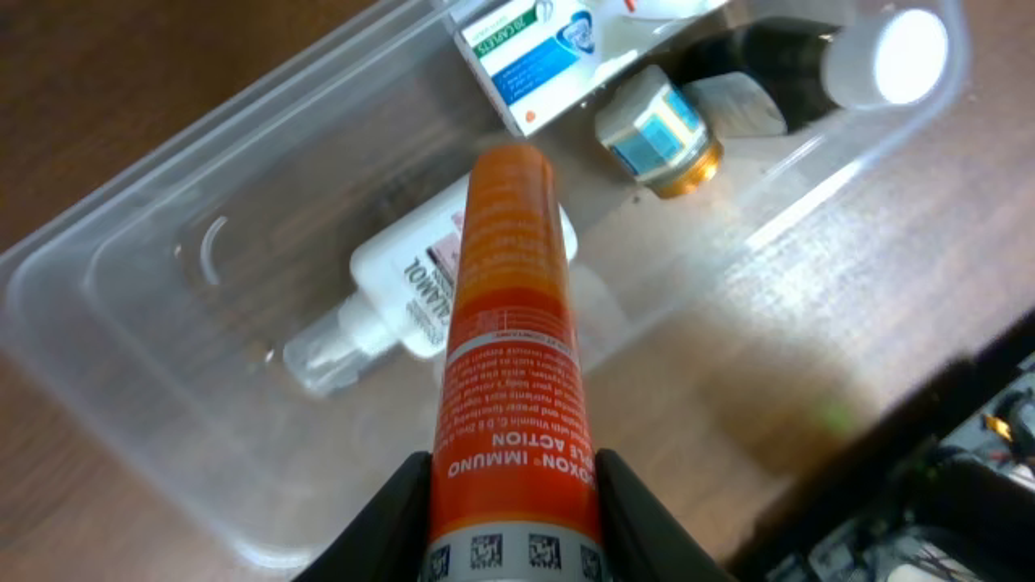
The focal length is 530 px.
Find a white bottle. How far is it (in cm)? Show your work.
Location: (405, 264)
Edge pixels: (360, 245), (433, 356)
Span in pixels = sqrt((433 - 360)**2 + (356 - 245)**2) = 133 px
Actual span ~ 6.0 cm
Depth = focal length * actual span / span in pixels = 530 * 6.0 / 133 = 23.9 cm
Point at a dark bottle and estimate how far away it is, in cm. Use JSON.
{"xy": [785, 70], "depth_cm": 20.2}
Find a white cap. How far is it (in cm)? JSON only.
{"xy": [885, 57], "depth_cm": 16.7}
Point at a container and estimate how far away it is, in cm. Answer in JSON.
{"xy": [164, 288], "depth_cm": 24.0}
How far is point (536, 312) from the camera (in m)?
0.10
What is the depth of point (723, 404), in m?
0.33
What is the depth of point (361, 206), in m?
0.25
